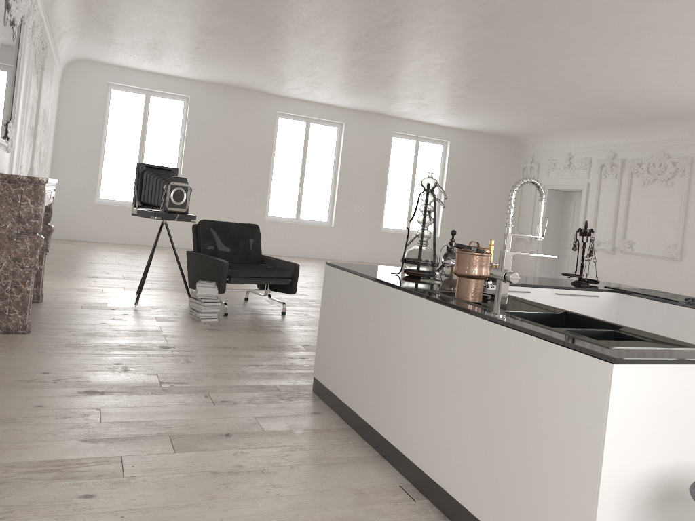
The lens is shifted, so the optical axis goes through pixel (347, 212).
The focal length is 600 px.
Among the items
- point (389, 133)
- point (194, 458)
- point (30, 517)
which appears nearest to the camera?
point (30, 517)

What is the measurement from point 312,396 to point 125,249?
897 cm

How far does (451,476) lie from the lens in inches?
99.5

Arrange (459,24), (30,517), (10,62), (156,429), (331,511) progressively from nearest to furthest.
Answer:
1. (30,517)
2. (331,511)
3. (156,429)
4. (10,62)
5. (459,24)

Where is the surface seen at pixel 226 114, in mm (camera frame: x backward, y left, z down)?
(-13928, 2812, -2281)

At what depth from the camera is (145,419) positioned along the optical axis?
3247mm

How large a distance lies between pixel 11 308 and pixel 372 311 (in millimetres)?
3061

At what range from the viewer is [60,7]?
8572 mm

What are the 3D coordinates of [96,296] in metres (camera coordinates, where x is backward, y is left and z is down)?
(-6.66, 2.79, 0.93)

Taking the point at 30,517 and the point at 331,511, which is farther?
the point at 331,511

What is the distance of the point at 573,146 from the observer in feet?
49.6

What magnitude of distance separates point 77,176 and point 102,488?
11477mm

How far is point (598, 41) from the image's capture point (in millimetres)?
7841

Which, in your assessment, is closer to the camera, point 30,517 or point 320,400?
point 30,517

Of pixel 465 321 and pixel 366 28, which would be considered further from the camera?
pixel 366 28

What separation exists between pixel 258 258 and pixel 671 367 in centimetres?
576

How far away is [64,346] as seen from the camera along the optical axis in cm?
449

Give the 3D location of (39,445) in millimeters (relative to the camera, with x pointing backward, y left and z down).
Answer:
(-2792, 1432, 1084)

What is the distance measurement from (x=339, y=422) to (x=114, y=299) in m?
3.96

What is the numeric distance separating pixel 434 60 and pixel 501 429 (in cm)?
811

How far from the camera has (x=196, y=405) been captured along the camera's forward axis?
140 inches

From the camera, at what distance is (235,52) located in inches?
418

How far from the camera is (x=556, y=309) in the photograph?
286cm
